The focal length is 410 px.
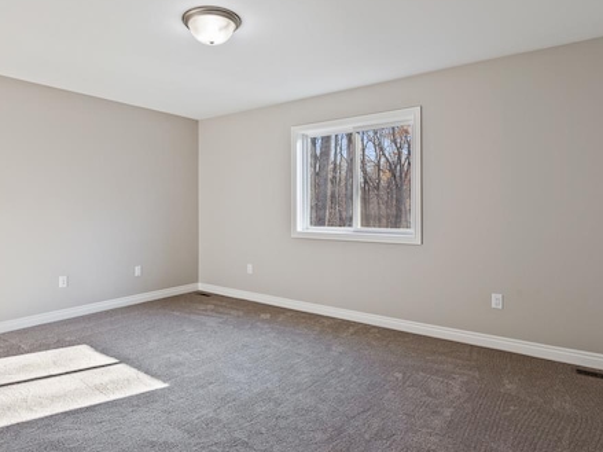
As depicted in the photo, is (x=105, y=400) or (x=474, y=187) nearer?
(x=105, y=400)

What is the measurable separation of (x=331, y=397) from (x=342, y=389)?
0.14 metres

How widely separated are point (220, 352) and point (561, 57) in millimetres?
3533

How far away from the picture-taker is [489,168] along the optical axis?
3627mm

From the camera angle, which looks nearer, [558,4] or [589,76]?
[558,4]

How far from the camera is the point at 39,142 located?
388cm

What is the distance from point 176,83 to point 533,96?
124 inches

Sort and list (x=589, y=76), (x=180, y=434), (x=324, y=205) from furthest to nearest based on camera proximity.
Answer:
(x=324, y=205)
(x=589, y=76)
(x=180, y=434)

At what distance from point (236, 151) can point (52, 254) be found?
2.48 meters

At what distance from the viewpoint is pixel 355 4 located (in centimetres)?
254

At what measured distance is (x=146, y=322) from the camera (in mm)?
4119

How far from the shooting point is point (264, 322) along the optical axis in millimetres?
4261

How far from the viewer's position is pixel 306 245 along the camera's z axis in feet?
15.5

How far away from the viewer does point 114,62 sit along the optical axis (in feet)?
10.9

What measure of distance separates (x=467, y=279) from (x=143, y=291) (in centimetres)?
365

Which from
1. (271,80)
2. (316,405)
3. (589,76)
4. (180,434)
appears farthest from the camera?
(271,80)

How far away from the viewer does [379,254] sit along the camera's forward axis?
423cm

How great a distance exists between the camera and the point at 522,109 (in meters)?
3.46

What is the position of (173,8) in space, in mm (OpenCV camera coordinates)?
(-822, -1392, 2481)

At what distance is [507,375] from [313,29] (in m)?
2.79

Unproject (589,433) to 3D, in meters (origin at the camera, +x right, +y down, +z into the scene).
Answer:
(1.48, 1.07, 2.37)

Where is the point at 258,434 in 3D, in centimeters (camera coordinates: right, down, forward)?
(-24, 110, 220)

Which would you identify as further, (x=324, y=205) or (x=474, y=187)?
(x=324, y=205)
